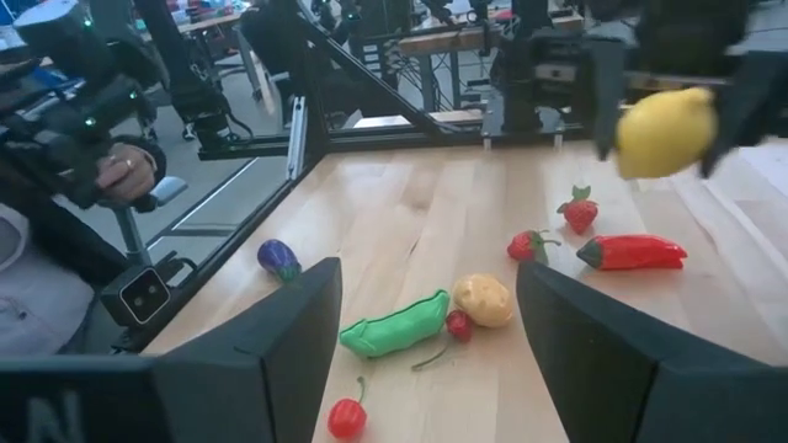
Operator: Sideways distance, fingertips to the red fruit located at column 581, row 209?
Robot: Right by 188 mm.
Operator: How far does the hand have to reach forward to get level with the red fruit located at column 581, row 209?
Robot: 297 mm.
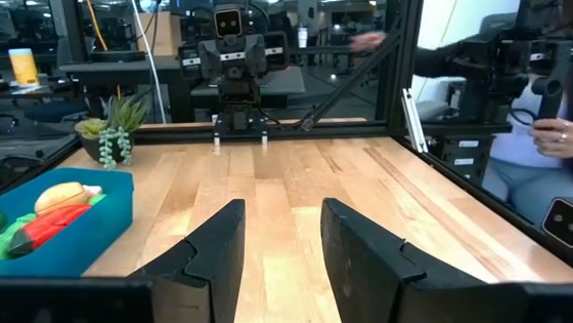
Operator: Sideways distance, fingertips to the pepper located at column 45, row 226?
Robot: Left by 220 mm.
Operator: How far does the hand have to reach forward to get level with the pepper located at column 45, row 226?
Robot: 188 mm.
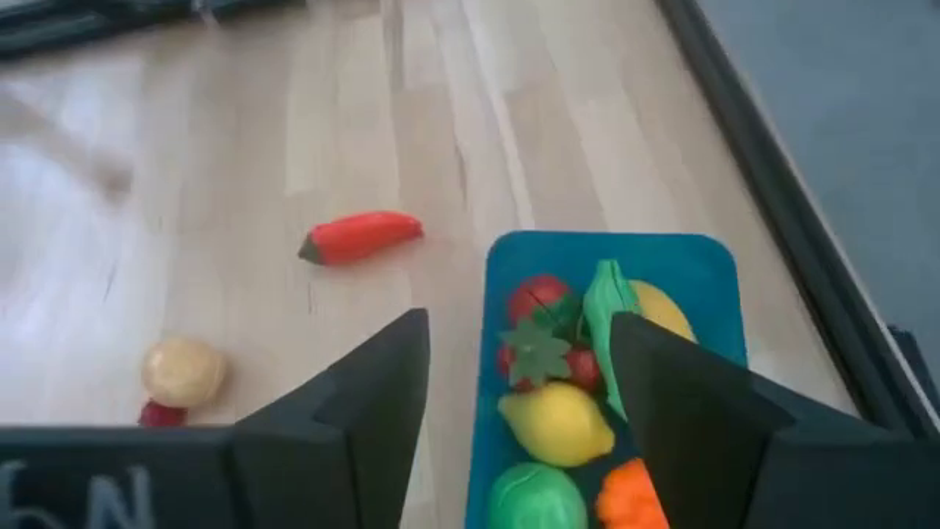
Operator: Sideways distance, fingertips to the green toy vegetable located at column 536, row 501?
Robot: Right by 23 mm.
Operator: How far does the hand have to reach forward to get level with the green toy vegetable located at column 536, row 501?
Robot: 76 mm.
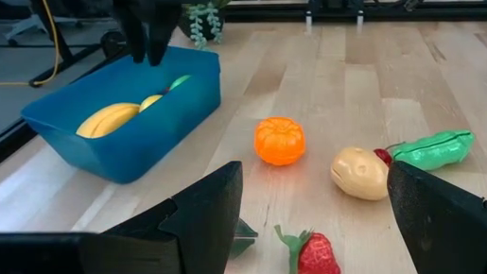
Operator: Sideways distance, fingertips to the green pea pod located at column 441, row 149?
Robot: Right by 130 mm.
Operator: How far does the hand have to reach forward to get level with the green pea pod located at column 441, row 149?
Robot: 159 mm.
